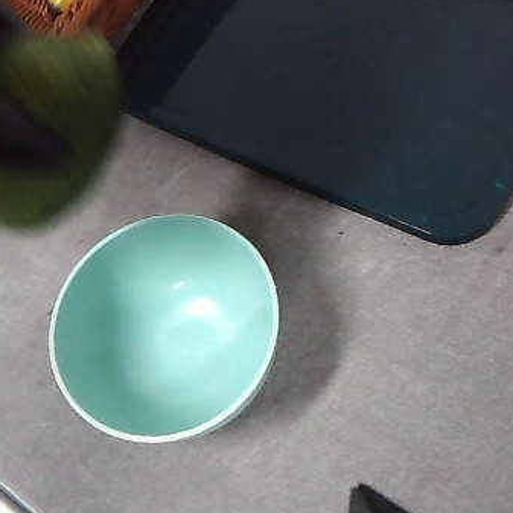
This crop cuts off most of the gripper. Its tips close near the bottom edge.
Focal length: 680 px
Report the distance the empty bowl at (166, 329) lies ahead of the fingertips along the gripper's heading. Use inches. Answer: 10.6
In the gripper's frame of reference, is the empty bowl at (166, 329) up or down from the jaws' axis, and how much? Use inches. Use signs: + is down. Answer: 2.5
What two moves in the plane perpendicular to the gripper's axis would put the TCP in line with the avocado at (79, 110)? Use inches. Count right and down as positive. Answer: [-1.2, -2.5]
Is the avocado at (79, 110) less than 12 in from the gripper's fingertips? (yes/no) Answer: yes
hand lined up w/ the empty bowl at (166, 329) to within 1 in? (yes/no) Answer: no
